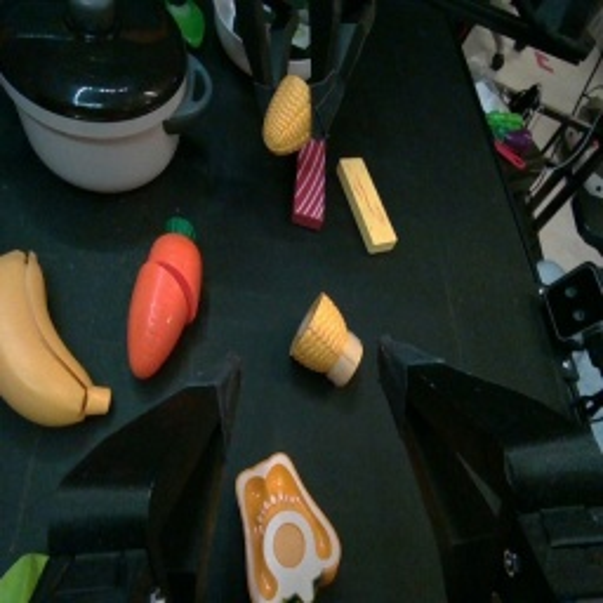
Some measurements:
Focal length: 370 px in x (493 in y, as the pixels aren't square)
1. Distance of the carrot at (x=161, y=300) from the lens (cm)? Just the number.
20.8
2. Distance of the surface at (x=194, y=222) from the lens (cm)? Just the number.
27.1
3. Distance of the surface at (x=95, y=517) from the lens (cm)? Just the number.
6.9
4. Distance of the surface at (x=486, y=262) from the lens (cm)? Just the number.
34.2
5. Distance of the surface at (x=399, y=307) from the lens (cm)? Just the number.
29.2
6. Distance of the surface at (x=429, y=220) from the lens (cm)? Just the number.
34.3
7. Give me the depth of the surface at (x=232, y=547). Give it in cm. Just the number.
19.8
